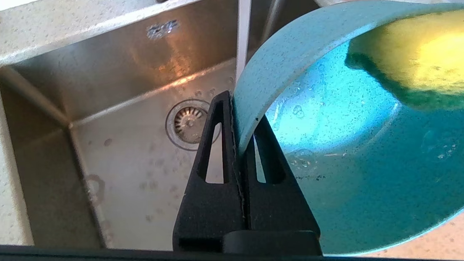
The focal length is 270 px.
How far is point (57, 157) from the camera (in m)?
0.437
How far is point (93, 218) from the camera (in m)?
0.472
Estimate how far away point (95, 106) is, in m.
0.529
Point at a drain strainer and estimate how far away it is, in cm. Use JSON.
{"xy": [188, 113], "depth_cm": 60.0}
